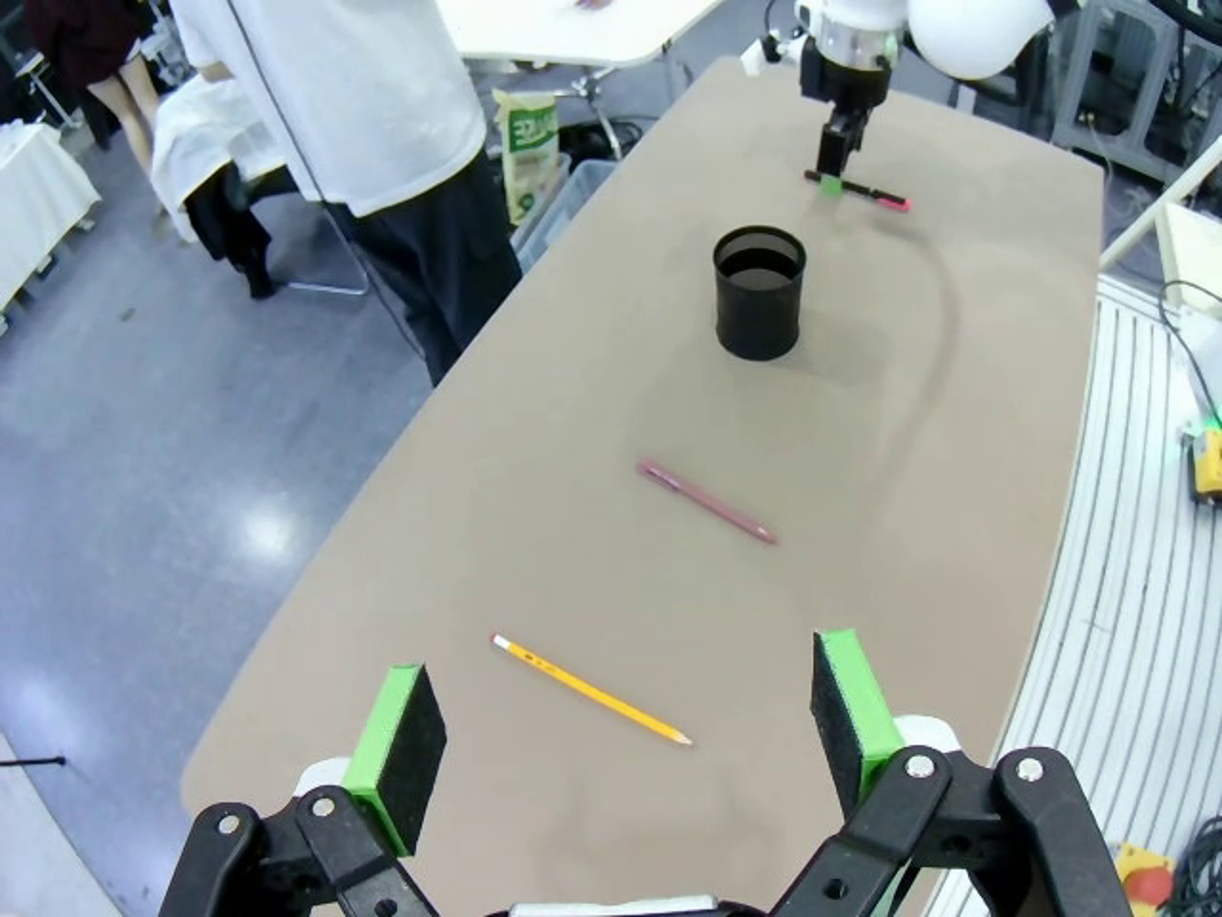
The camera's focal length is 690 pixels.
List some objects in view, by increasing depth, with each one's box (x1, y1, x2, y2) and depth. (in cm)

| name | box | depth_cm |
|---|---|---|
| white table | [183, 61, 1102, 917] | 58.3 |
| pink pen | [638, 460, 777, 544] | 60.9 |
| black cylindrical cup | [714, 225, 806, 361] | 63.3 |
| green and white bag | [493, 90, 559, 225] | 181.5 |
| grey plastic bin | [517, 160, 617, 273] | 203.0 |

